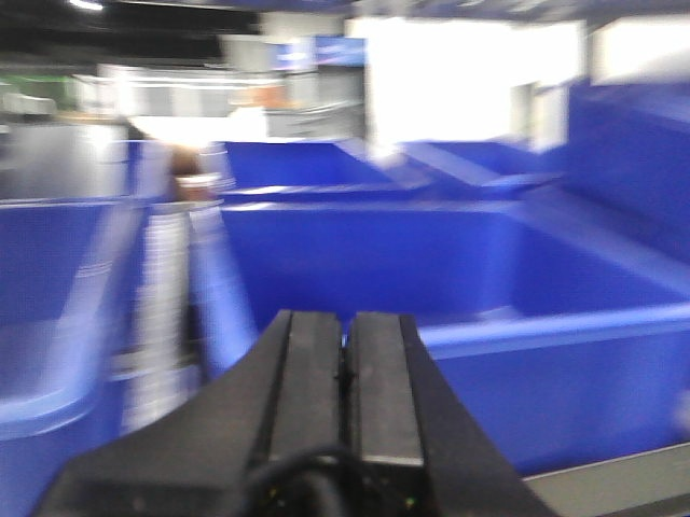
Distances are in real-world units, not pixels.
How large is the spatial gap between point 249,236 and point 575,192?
0.646 metres

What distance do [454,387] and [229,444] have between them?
1.209ft

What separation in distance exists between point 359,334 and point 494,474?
0.045 meters

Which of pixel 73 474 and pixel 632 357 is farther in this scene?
pixel 632 357

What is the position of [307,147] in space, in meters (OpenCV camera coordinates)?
(-0.063, -0.219, 1.324)

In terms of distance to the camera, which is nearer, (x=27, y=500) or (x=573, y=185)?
(x=27, y=500)

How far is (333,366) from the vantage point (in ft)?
0.333

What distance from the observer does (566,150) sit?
3.375ft

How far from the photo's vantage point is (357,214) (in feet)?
2.372

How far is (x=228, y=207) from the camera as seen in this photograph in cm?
69.3

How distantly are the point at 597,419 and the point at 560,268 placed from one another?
24.2 centimetres

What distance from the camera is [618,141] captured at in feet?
2.932

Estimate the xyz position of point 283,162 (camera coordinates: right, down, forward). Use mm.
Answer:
(-124, -180, 1318)

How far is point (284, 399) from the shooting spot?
9.0 cm

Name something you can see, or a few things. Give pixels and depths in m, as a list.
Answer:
- blue crate [485, 312]: 0.789 m

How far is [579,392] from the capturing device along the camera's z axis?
1.532 ft

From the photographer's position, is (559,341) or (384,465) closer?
(384,465)

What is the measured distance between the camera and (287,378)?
3.76 inches
